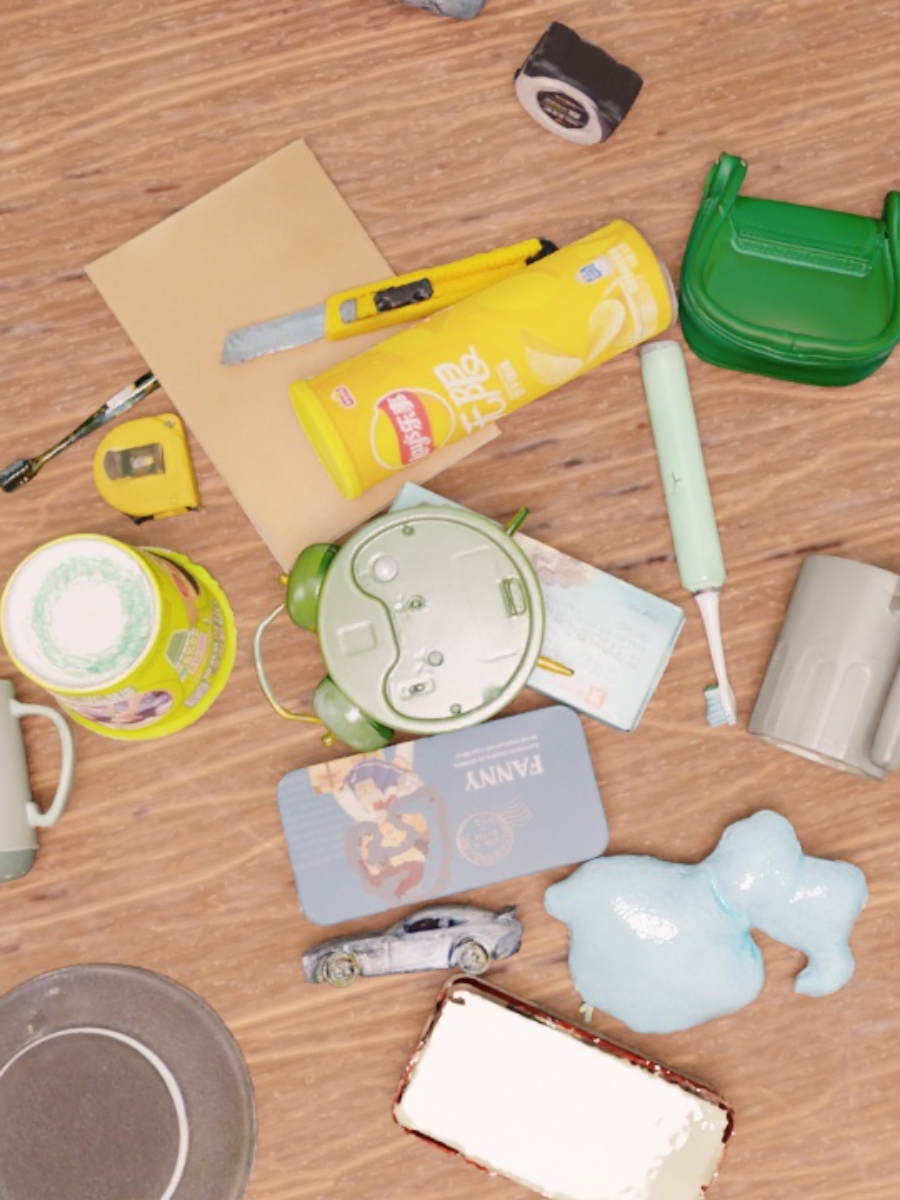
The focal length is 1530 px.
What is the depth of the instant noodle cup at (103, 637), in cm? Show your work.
Edges: (1, 635), (236, 635)
True size across the line of sight ≈ 12.5 cm
Size in the image = 236 − 1 = 235 px
Depth = focal length × true size ÷ size in the image = 1530 × 12.5 ÷ 235 = 81.4 cm
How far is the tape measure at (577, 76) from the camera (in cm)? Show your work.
Edges: (527, 56), (623, 121)
True size across the line of sight ≈ 6.7 cm
Size in the image = √((623 − 527)² + (121 − 56)²) = 116 px
Depth = focal length × true size ÷ size in the image = 1530 × 6.7 ÷ 116 = 88.4 cm
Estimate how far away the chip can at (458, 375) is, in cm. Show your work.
Edges: (312, 446), (663, 265)
True size across the line of sight ≈ 22.0 cm
Size in the image = √((663 − 312)² + (446 − 265)²) = 395 px
Depth = focal length × true size ÷ size in the image = 1530 × 22.0 ÷ 395 = 85.2 cm
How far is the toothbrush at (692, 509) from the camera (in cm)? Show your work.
Edges: (658, 342), (731, 724)
True size across the line of sight ≈ 22.2 cm
Size in the image = √((731 − 658)² + (724 − 342)²) = 389 px
Depth = focal length × true size ÷ size in the image = 1530 × 22.2 ÷ 389 = 87.3 cm
